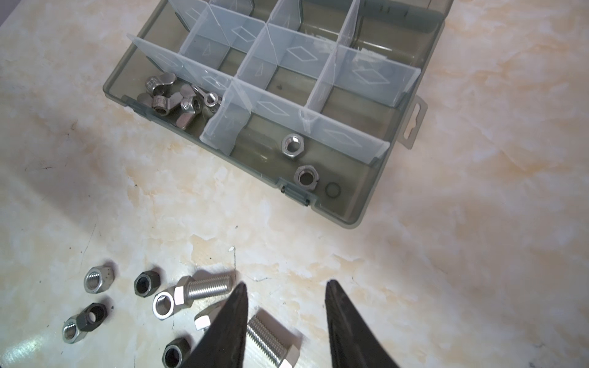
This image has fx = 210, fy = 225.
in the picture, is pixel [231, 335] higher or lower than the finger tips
Lower
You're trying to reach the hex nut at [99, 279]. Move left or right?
Left
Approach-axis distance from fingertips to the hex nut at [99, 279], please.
9cm
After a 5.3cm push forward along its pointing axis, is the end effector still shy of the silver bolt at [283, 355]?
No
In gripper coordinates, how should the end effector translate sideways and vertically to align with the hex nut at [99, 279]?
Left by 20cm / down by 11cm
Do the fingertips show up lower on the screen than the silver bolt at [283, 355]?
No
